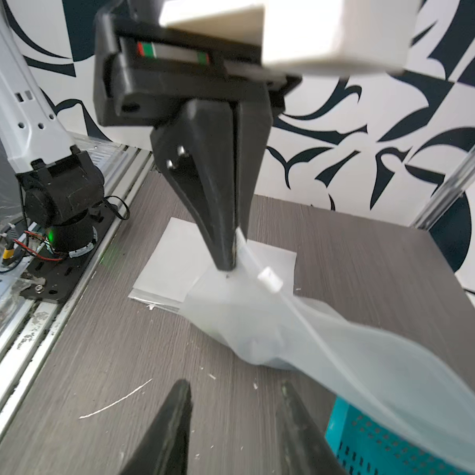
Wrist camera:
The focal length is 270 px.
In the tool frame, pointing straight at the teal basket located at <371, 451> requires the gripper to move down.
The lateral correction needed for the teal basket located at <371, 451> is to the right.
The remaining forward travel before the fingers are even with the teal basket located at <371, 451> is 119 millimetres.
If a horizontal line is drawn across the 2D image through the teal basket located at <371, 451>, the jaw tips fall above it.
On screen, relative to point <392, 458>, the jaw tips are higher.
